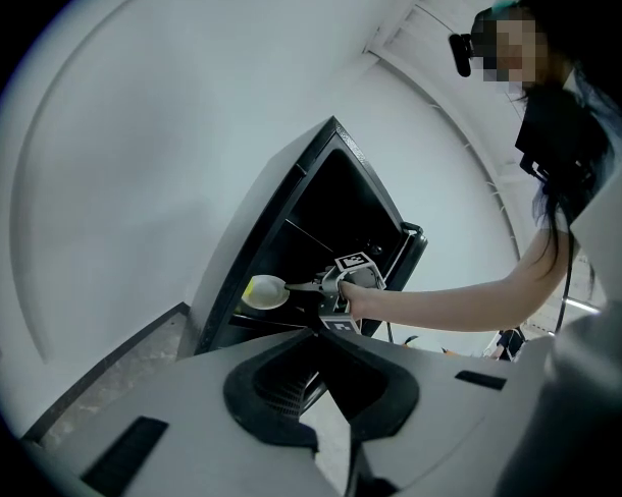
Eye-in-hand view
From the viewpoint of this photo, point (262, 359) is 6 centimetres away.
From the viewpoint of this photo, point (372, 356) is 6 centimetres away.
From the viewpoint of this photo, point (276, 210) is 21 centimetres away.
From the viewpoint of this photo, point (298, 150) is 23 centimetres away.
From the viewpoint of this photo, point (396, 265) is 40 centimetres away.
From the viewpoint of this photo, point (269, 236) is 22 centimetres away.
